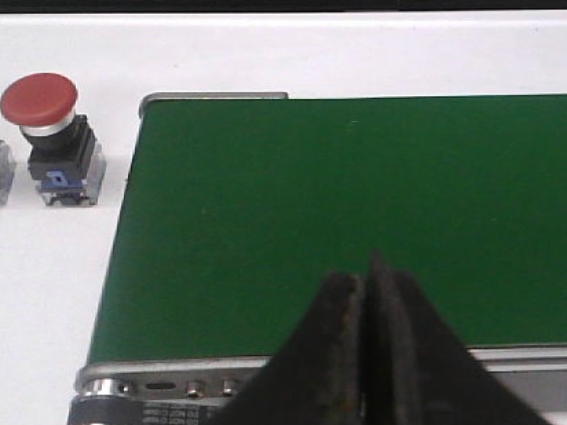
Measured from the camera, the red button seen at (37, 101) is 35.4 centimeters away.
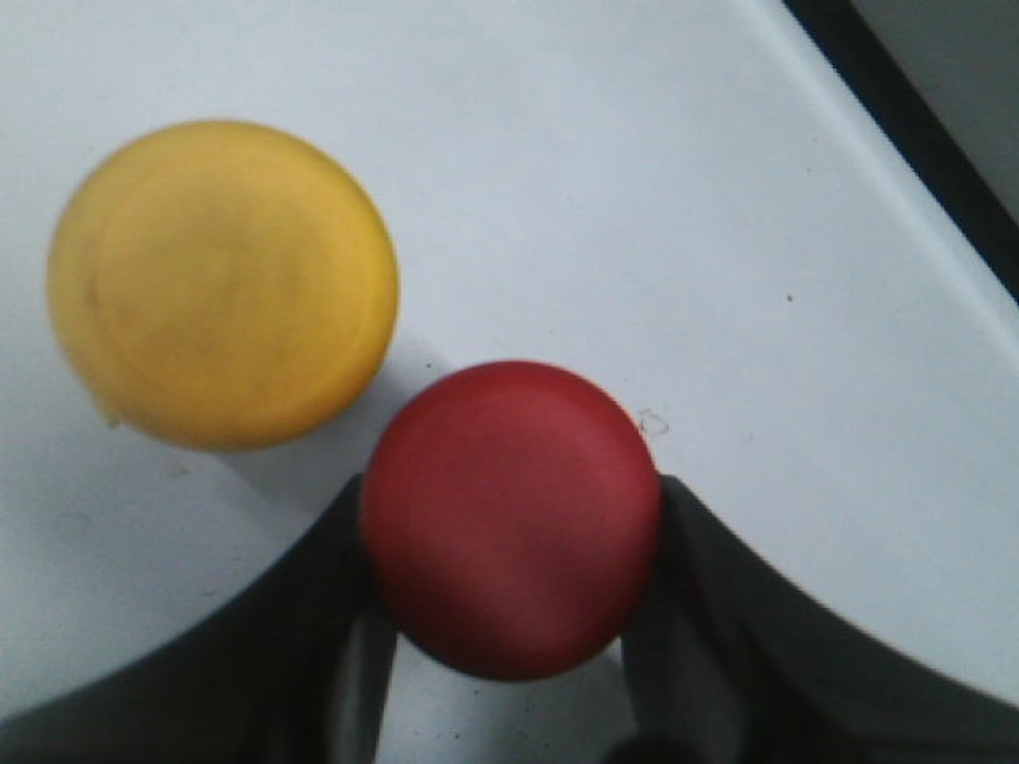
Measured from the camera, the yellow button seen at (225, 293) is 8.9 centimeters away.
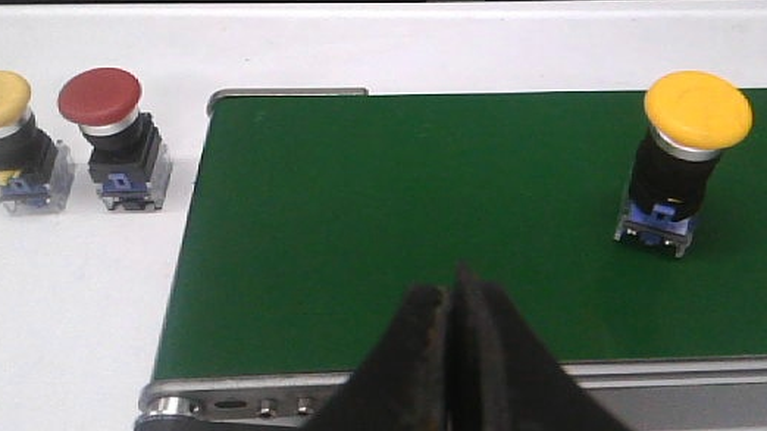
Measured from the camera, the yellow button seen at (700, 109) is 27.1 centimeters away.
